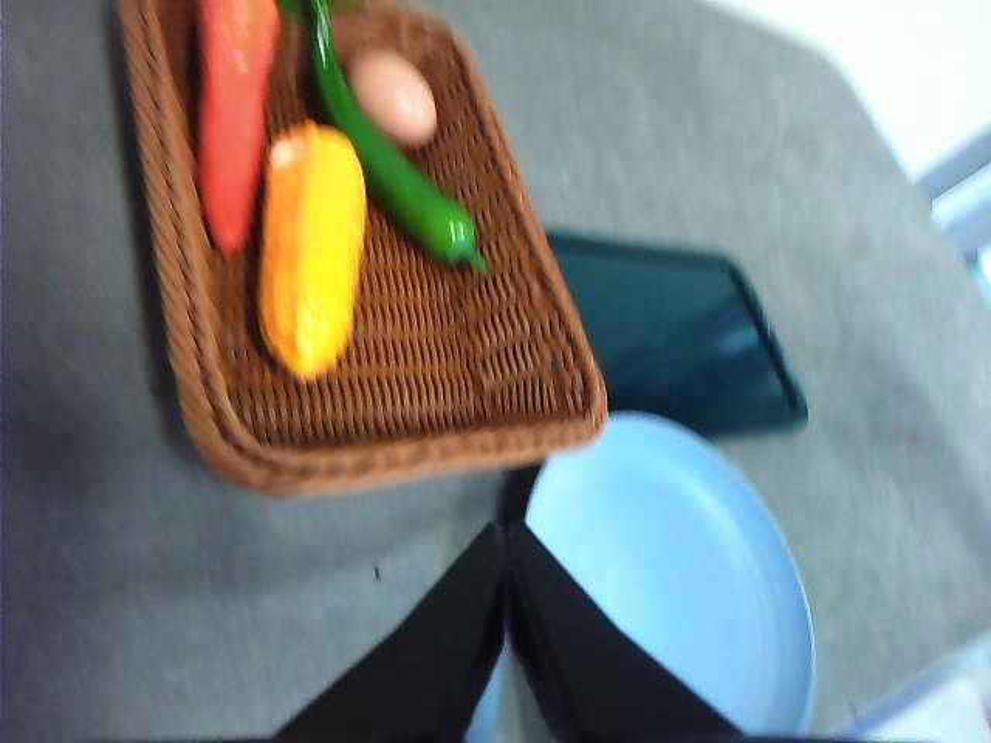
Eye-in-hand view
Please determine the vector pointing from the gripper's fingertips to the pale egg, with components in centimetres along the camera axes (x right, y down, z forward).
(-6.7, -18.9, 28.1)
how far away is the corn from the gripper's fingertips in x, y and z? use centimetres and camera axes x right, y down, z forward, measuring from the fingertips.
(-8.6, -8.5, 18.3)
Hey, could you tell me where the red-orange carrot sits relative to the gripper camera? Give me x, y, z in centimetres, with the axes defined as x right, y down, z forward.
(-12.8, -12.4, 33.3)
